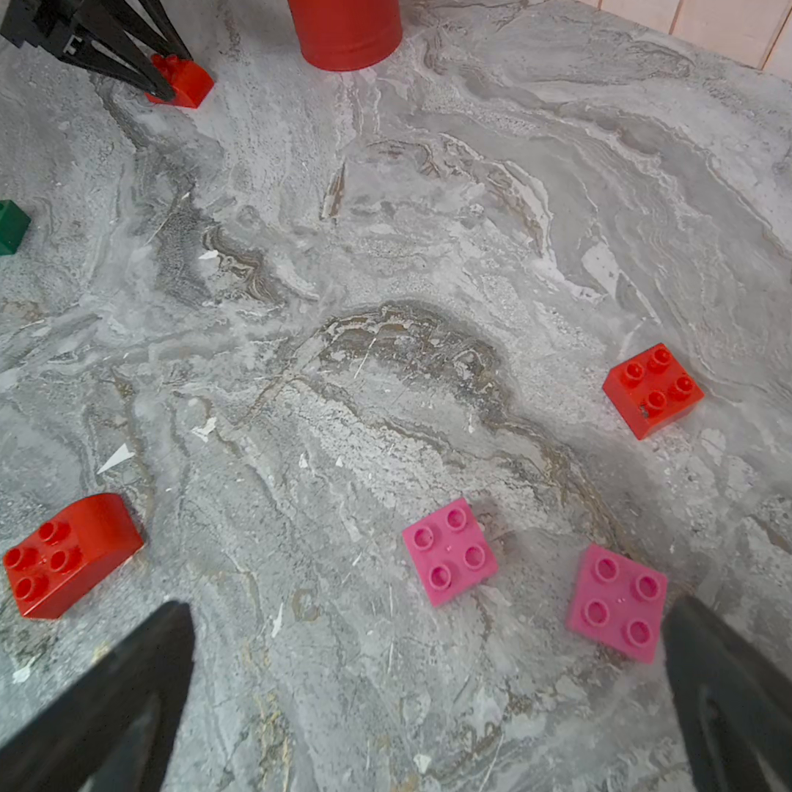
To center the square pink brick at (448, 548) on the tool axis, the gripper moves 0.2 in to the right and 3.2 in down.
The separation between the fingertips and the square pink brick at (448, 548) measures 4.9 in.
